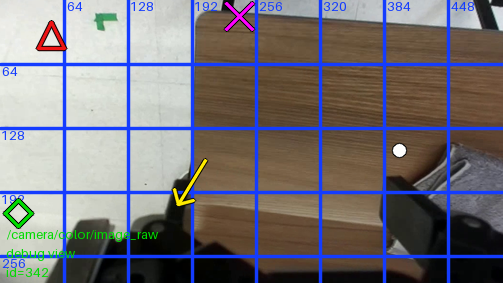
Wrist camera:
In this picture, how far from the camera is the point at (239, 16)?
46.1 centimetres.

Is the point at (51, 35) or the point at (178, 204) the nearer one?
The point at (178, 204).

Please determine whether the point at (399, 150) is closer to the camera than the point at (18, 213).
Yes.

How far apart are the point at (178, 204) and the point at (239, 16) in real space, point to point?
37.9 centimetres.

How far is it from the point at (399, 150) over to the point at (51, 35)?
125.2 centimetres.

